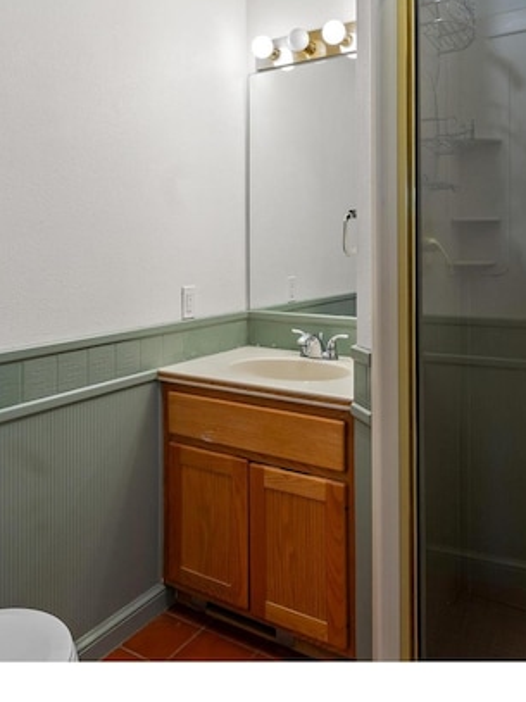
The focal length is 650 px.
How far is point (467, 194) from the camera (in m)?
1.272
